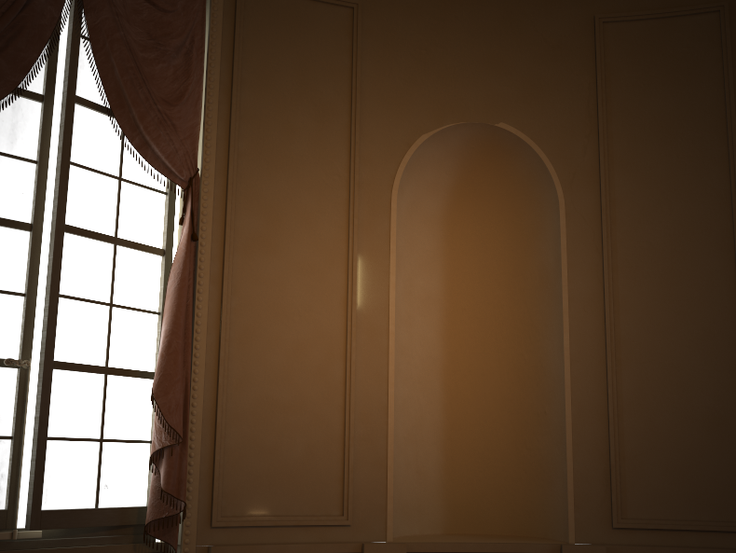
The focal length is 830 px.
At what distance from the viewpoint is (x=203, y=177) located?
409 centimetres

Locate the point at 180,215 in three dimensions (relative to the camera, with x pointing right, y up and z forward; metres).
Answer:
(-0.97, 0.31, 4.26)

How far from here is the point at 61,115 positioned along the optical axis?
3.83m

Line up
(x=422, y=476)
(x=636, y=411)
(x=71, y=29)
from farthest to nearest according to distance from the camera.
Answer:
(x=422, y=476) > (x=636, y=411) > (x=71, y=29)

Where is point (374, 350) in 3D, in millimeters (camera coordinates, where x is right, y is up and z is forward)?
(31, -381, 4256)

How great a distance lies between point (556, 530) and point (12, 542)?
104 inches

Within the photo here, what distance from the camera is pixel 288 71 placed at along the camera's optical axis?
4424mm

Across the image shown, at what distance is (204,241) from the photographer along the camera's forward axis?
13.2ft

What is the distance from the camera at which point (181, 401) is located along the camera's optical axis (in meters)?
3.74

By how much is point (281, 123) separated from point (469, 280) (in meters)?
1.44

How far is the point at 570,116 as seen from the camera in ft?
15.2

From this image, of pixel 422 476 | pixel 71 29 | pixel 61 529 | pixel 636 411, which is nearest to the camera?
pixel 61 529

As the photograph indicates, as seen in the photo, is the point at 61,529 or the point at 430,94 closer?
the point at 61,529

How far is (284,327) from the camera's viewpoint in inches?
163

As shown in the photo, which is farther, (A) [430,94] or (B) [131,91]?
(A) [430,94]

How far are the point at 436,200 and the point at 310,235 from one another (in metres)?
0.98

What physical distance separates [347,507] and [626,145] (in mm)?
2460

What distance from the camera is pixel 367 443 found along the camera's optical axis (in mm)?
4145

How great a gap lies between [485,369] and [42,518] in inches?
98.2

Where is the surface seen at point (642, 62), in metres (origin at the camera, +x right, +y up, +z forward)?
(1.52, 1.18, 4.65)

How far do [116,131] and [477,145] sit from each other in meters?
2.01

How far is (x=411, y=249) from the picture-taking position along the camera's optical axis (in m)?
4.77

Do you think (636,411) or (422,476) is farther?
(422,476)
